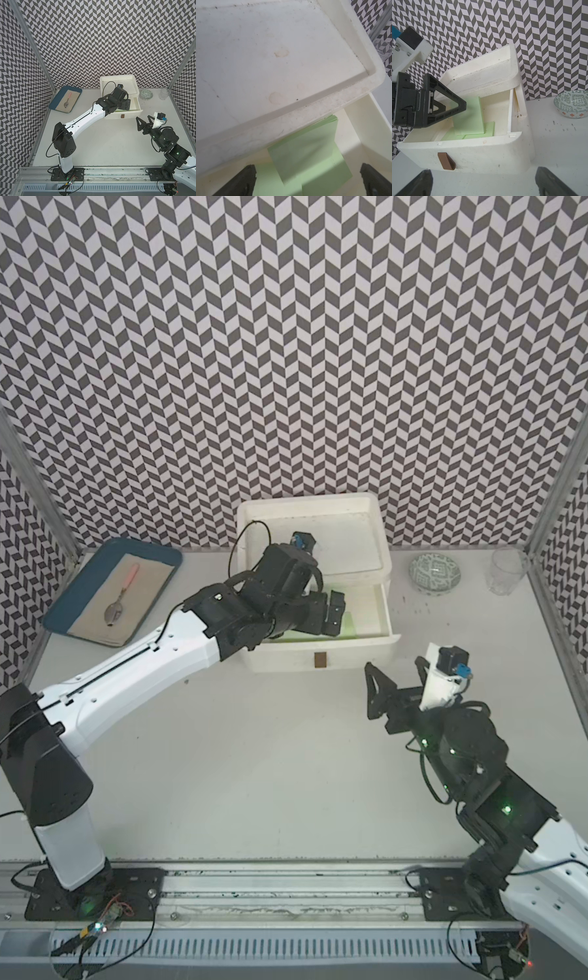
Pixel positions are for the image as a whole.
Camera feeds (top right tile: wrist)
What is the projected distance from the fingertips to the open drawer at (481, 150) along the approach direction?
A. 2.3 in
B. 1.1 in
A.
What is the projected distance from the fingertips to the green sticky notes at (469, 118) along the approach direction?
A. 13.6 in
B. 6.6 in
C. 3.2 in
B.
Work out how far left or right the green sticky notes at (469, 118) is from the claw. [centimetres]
1.8 cm to the left
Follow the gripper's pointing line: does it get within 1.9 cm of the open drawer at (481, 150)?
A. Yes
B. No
B.
